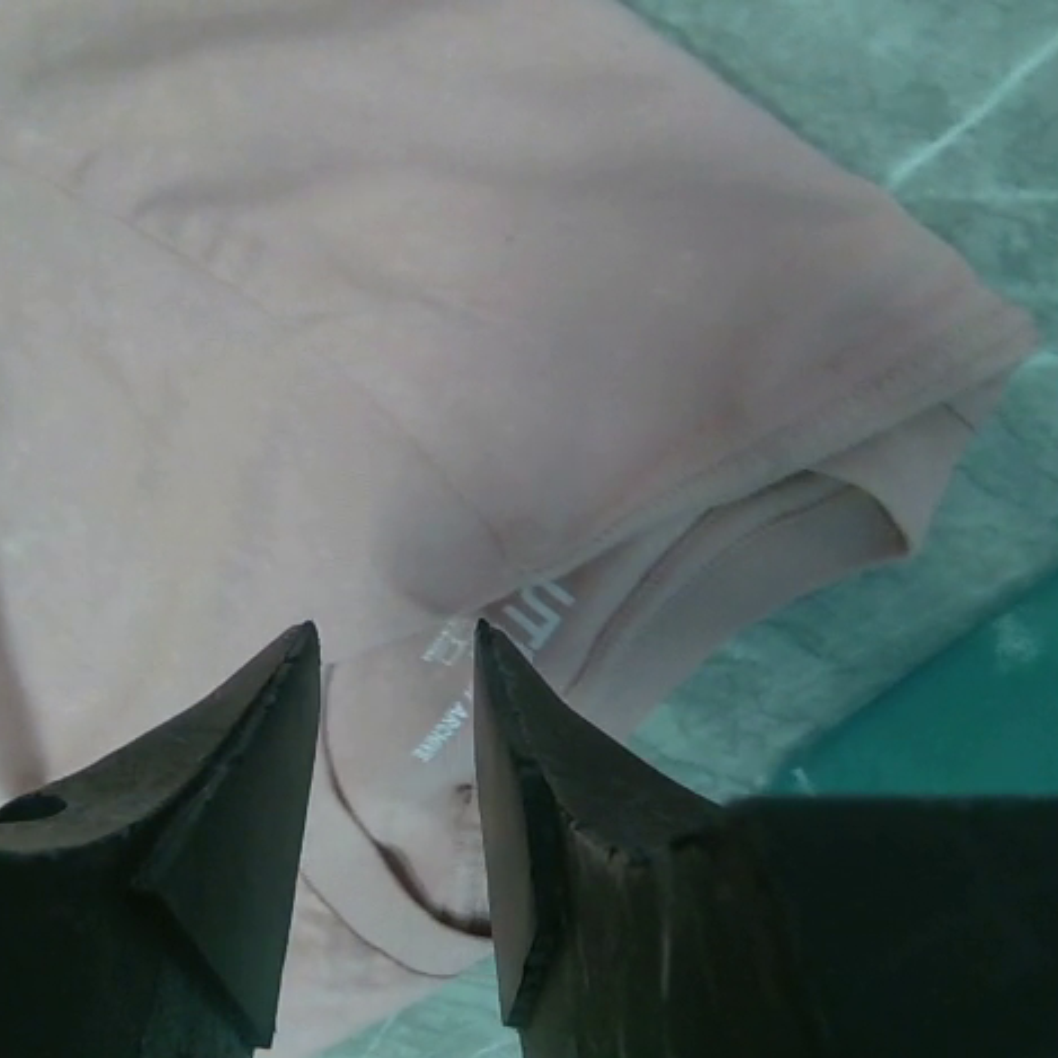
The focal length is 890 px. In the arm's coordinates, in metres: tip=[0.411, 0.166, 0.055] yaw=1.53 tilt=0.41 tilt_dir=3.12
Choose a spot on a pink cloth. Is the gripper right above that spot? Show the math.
Pink cloth: at (131, 337)
Going straight down, the gripper lands at: (401, 537)
Offset right in the picture ≈ -0.050 m
Offset up in the picture ≈ 0.043 m
Picture right, in the arm's axes = (cos(yaw), sin(yaw)) = (cos(1.53), sin(1.53)) = (0.041, 0.999)
Picture up, in the arm's axes = (-sin(yaw), cos(yaw)) = (-0.999, 0.041)
Move = offset right × picture right + offset up × picture up = -0.050 × (0.041, 0.999) + 0.043 × (-0.999, 0.041) = (-0.045, -0.048) m
Target = tip + move = (0.411, 0.166) + (-0.045, -0.048) = (0.366, 0.118) m
Distance to move = √((-0.045)² + (-0.048)²) = 0.066 m
Lined up (within 0.02 m)? 0.066 ≥ 0.02, so no
